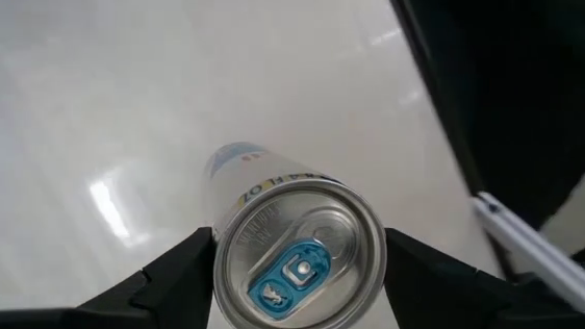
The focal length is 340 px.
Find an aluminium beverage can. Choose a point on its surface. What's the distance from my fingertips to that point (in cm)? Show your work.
Where the fingertips would meet: pixel (299, 244), depth ~ 11.0 cm
Aluminium beverage can: pixel (300, 263), depth ~ 10.2 cm
Ahead = object depth - fingertip depth = 10.2 - 11.0 = -0.8 cm
Right of the fingertips ~ 0.0 cm
Down from the fingertips ~ 0.5 cm
Distance = sqrt(ahead**2 + right**2 + down**2) = sqrt((-0.8)**2 + 0.0**2 + 0.5**2) = 0.9 cm
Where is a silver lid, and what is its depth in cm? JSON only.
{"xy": [311, 209], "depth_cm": 10.2}
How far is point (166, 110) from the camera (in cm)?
29.1
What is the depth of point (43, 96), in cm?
27.2
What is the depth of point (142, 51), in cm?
28.7
